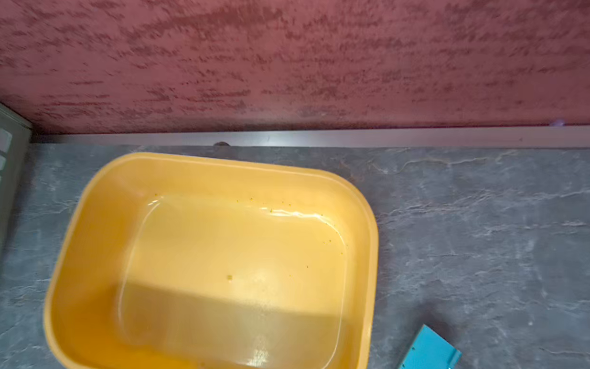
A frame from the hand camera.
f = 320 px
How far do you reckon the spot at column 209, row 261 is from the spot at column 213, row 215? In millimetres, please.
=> Roughly 43 millimeters.
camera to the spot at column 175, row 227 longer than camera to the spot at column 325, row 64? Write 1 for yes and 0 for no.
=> 1
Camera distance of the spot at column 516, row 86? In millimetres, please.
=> Roughly 285 millimeters.
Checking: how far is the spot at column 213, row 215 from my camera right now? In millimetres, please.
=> Roughly 320 millimeters.
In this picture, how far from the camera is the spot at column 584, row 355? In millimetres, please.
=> Roughly 242 millimeters.
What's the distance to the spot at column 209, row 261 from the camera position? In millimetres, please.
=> Roughly 303 millimeters.
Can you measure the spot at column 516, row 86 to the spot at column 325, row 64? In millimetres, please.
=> Roughly 164 millimeters.
